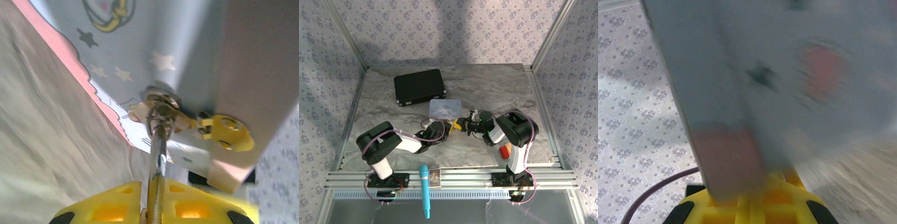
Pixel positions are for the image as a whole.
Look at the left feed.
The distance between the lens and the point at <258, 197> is 24 in.
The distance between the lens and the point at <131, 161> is 6 in.
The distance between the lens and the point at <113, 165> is 5 in.
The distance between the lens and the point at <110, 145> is 5 in.
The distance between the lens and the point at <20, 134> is 3 in.
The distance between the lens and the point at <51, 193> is 4 in.
